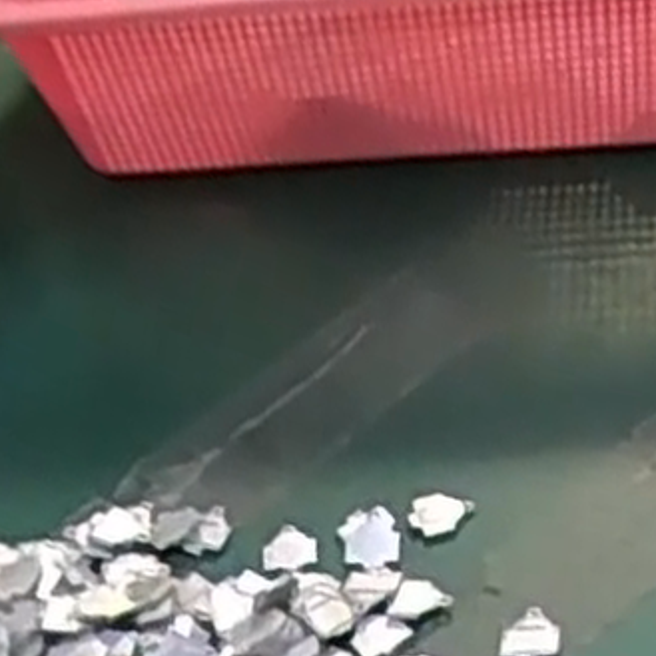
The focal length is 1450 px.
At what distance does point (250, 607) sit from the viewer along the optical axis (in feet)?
1.16

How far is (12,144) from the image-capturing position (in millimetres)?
558

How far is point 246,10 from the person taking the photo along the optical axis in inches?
17.97

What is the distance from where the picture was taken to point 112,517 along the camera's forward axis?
1.289ft

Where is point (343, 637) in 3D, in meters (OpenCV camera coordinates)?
(0.004, 0.075, 0.350)

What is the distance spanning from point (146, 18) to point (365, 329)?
117 millimetres

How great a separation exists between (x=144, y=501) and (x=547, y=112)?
0.632ft

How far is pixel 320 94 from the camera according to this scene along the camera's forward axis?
49.1 cm

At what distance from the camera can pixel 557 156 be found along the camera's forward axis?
50.5 centimetres

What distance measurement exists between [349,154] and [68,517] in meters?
0.18

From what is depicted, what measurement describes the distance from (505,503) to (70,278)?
18.5cm

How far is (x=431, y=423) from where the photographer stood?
0.41m

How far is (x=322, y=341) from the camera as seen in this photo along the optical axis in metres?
0.46

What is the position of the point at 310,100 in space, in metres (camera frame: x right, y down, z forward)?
(-0.005, -0.075, 0.495)

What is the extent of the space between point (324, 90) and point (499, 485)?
0.17 metres

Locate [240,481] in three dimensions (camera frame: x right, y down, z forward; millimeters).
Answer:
(-24, 42, 401)

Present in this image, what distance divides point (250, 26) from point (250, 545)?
6.70 inches

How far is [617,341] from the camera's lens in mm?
425
